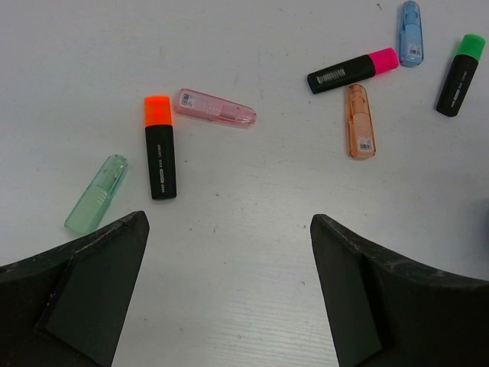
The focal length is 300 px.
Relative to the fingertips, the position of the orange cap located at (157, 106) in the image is higher.
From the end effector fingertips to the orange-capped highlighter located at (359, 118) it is 237 mm.
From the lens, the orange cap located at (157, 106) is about 301 mm away.
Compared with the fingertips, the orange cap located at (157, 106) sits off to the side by 78 mm to the left.
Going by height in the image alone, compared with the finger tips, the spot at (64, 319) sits lower.
